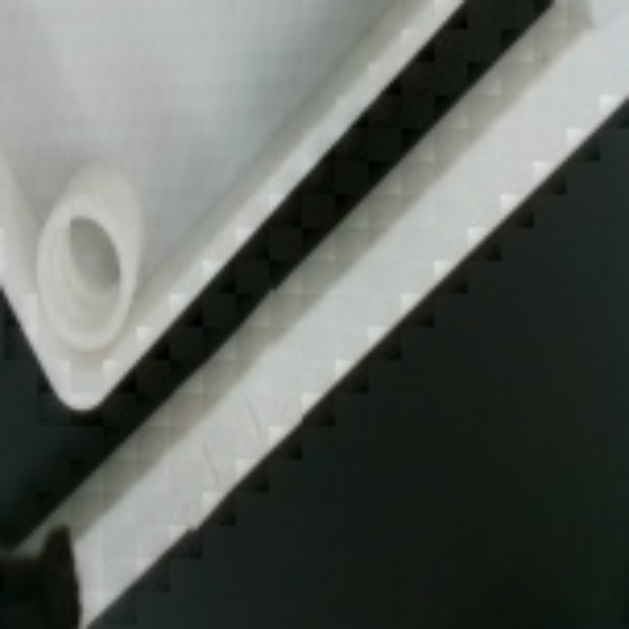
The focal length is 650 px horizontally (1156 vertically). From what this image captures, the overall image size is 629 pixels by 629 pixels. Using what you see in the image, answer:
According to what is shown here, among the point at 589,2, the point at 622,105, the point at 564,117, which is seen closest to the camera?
the point at 589,2

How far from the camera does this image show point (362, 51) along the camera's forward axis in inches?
9.49

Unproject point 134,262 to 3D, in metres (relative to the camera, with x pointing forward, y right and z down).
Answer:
(0.237, -0.065, -0.011)

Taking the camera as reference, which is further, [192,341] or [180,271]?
[192,341]

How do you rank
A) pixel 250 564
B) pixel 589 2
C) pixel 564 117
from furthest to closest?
1. pixel 250 564
2. pixel 564 117
3. pixel 589 2

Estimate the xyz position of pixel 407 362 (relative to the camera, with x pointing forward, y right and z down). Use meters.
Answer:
(0.281, 0.040, 0.011)

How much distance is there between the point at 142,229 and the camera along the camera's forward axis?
0.253 m

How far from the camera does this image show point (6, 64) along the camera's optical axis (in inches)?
9.51

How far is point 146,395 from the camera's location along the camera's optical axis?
0.912 ft

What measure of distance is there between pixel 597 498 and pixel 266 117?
0.590 ft

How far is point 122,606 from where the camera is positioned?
0.991 ft

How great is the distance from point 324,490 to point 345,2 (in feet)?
0.400

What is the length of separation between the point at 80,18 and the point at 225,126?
0.057 metres

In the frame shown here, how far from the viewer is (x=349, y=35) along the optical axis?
24.6 cm

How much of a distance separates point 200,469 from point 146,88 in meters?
0.085

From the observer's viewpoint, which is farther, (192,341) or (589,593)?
(589,593)

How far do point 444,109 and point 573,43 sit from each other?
4.9cm

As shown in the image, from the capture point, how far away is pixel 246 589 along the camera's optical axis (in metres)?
0.304

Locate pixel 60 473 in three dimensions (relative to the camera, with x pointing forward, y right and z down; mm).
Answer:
(286, -110, 39)

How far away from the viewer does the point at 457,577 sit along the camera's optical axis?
12.14 inches

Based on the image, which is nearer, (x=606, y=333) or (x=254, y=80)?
(x=254, y=80)

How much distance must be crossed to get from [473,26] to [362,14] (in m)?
0.043

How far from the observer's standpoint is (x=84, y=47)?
0.242 meters
